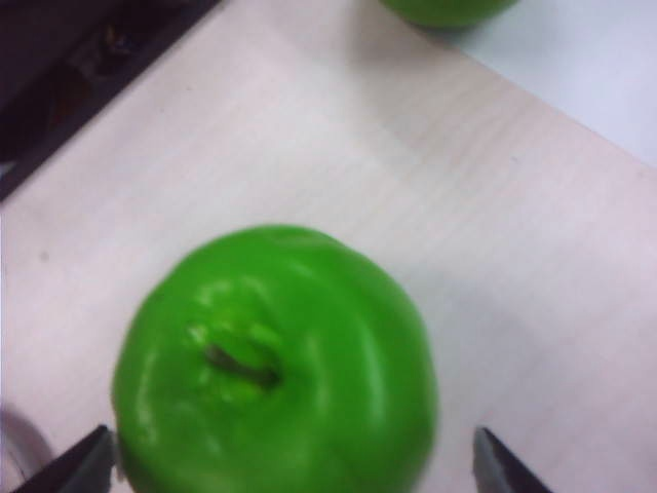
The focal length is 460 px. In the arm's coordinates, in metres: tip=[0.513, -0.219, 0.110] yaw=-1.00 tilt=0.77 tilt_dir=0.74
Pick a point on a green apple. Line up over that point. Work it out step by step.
Green apple: at (275, 359)
Spot straight below the gripper: (291, 434)
Error right in the picture ~ -0.004 m
Error up in the picture ~ 0.014 m
Picture right, in the arm's axes = (cos(yaw), sin(yaw)) = (cos(-1.00), sin(-1.00)) = (0.540, -0.841)
Picture up, in the arm's axes = (-sin(yaw), cos(yaw)) = (0.841, 0.540)
Move = error right * picture right + error up * picture up = -0.004 * (0.540, -0.841) + 0.014 * (0.841, 0.540) = (0.010, 0.011) m
New position = tip + move = (0.513, -0.219) + (0.010, 0.011) = (0.523, -0.208) m
Length of the move = sqrt(0.010**2 + 0.011**2) = 0.015 m
Lined up to begin with (within 0.02 m)? 0.015 < 0.02, so yes
